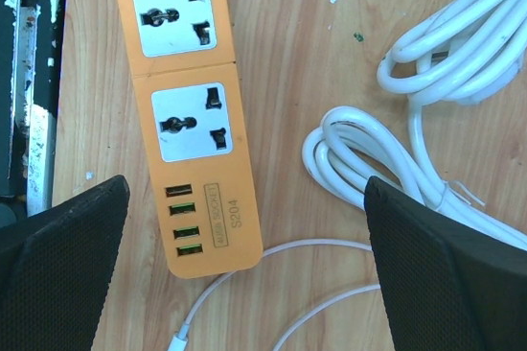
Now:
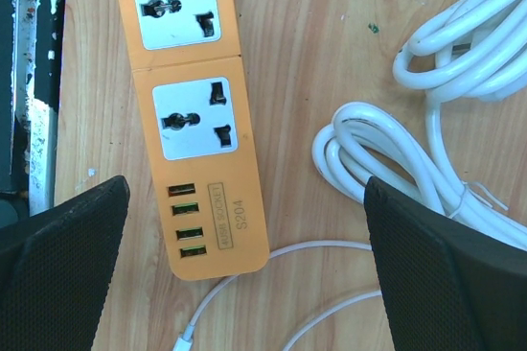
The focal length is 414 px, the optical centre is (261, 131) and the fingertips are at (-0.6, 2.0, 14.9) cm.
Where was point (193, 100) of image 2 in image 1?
[190, 105]
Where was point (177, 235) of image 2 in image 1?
[174, 234]
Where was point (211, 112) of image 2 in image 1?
[207, 116]
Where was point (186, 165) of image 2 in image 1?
[183, 166]
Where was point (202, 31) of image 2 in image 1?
[199, 39]
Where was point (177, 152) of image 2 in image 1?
[175, 154]
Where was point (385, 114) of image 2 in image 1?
[371, 117]
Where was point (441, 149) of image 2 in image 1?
[423, 150]
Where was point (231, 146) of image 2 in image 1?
[226, 148]
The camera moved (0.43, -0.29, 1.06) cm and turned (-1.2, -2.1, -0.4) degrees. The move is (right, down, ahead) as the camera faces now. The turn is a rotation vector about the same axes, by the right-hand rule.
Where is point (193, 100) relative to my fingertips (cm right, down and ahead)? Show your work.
In image 1: (190, 105)
Lens distortion: small
Without the rotation = (190, 105) rotated by (1.2, 2.1, 0.4) degrees = (206, 96)
Parallax in x = 206 − 193 = 13 px
Pixels from centre = 206 − 261 = -55 px
Depth = (focal length × move right − pixels from centre × move ahead) / parallax = (414 × 0.43 − (-55) × 1.06) / 13 = (178.02 − (-58.3)) / 13 = 236.32 / 13 = 18.2 cm
Right of the camera = (x − centre x) × depth / focal length = (193 − 261) × 18.2 / 414 = -3.0 cm
Down from the camera = (y − centre y) × depth / focal length = (100 − 131) × 18.2 / 414 = -1.4 cm
Offset = (right, down, depth) − fingertips = (-3.0, -1.4, 18.2) − (-0.6, 2.0, 14.9) = (-2.4, -3.4, 3.3) cm
Between the fingers? no
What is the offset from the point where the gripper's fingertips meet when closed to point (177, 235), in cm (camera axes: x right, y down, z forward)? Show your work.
In image 1: (174, 234)
Lens distortion: small, but the parallax is too slight for a reliable depth
Depth by eye ≈ 19.5 cm
Right of the camera = (x − centre x) × depth / focal length = (177 − 261) × 19.5 / 414 = -4.0 cm
Down from the camera = (y − centre y) × depth / focal length = (235 − 131) × 19.5 / 414 = 4.9 cm
Offset = (right, down, depth) − fingertips = (-4.0, 4.9, 19.5) − (-0.6, 2.0, 14.9) = (-3.4, 2.9, 4.6) cm
Between the fingers? no
